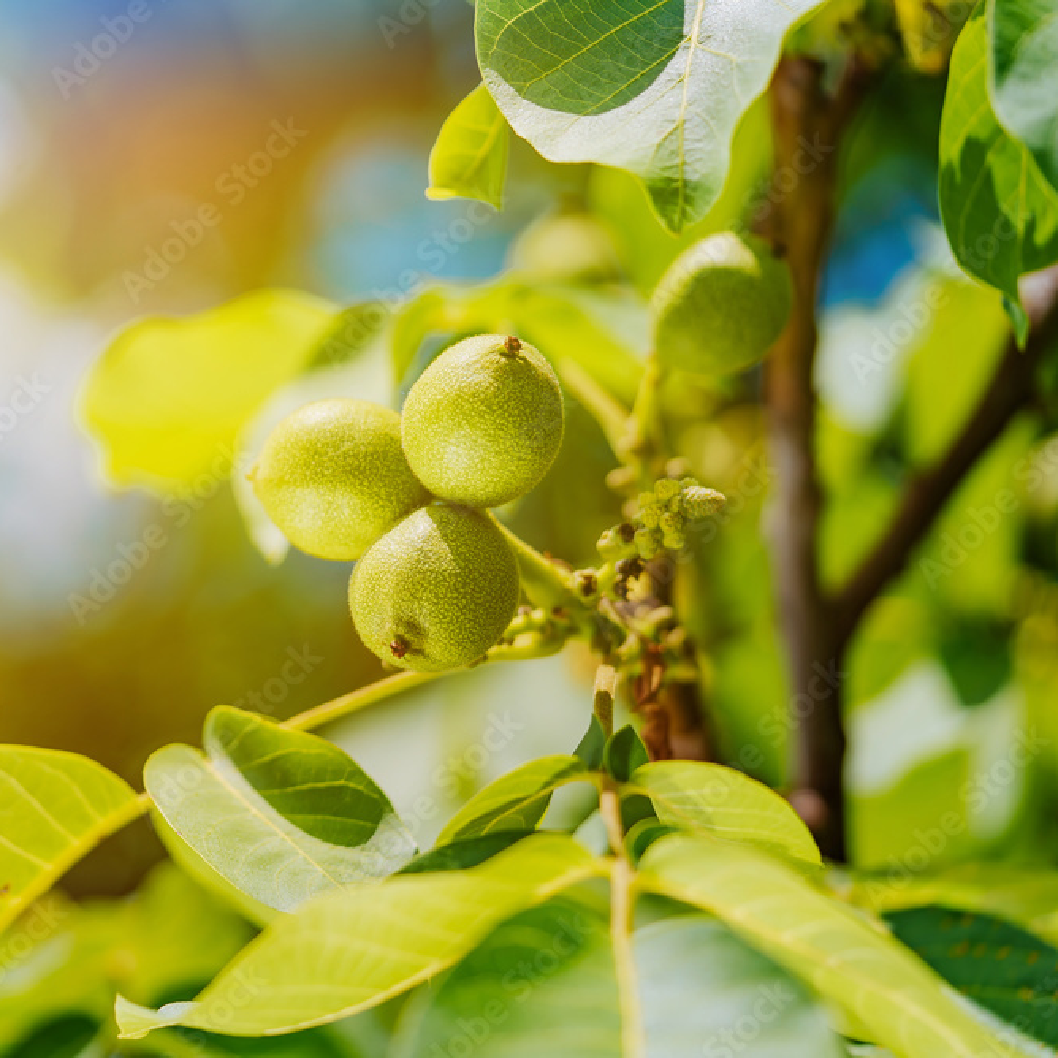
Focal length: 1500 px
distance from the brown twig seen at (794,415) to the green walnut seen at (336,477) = 7.9 inches
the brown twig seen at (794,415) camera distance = 19.4 inches
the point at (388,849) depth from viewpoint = 13.3 inches
